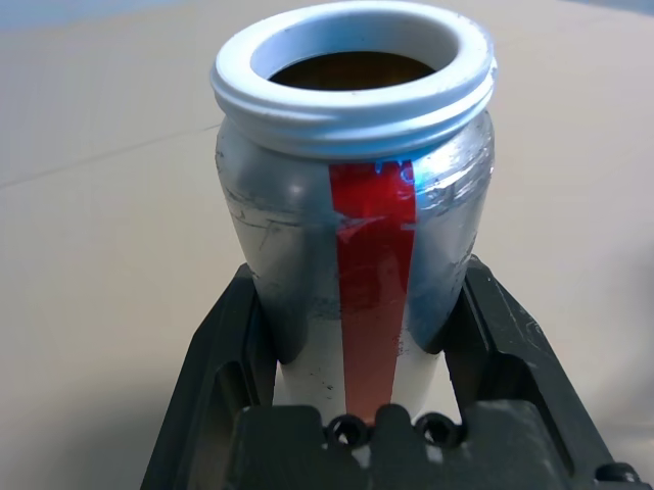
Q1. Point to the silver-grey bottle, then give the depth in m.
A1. (358, 215), 0.06 meters

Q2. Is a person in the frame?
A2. No.

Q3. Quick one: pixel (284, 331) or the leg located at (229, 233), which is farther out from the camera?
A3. I don't see a leg.

